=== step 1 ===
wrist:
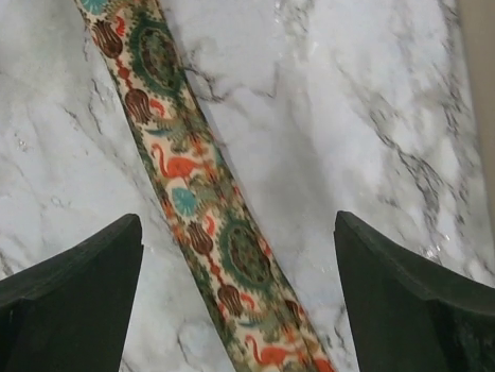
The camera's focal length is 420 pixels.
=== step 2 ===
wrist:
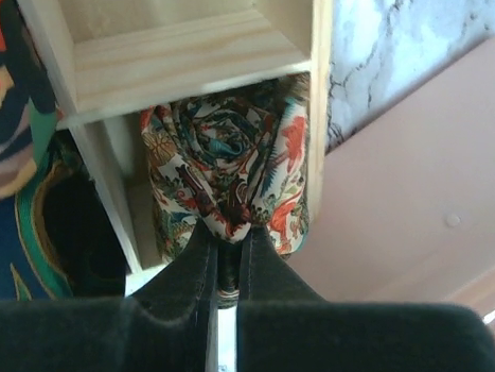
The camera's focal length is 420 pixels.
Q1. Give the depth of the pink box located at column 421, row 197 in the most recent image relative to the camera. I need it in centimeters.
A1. 17.5 centimeters

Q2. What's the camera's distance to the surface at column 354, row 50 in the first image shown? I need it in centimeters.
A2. 20.5 centimeters

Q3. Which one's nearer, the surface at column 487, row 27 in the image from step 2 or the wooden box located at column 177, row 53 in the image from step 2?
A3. the wooden box located at column 177, row 53 in the image from step 2

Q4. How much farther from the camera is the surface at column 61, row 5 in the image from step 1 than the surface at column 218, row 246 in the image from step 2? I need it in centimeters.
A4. 10.4 centimeters

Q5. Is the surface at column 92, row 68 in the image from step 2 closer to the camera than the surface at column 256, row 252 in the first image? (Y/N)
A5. Y

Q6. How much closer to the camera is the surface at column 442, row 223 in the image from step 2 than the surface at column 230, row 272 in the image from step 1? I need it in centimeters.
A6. 5.9 centimeters

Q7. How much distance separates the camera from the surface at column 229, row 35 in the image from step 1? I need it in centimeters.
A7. 21.1 centimeters

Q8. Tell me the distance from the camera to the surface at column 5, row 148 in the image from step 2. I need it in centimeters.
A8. 8.3 centimeters

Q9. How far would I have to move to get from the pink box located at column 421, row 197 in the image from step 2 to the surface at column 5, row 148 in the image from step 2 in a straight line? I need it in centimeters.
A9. 15.3 centimeters

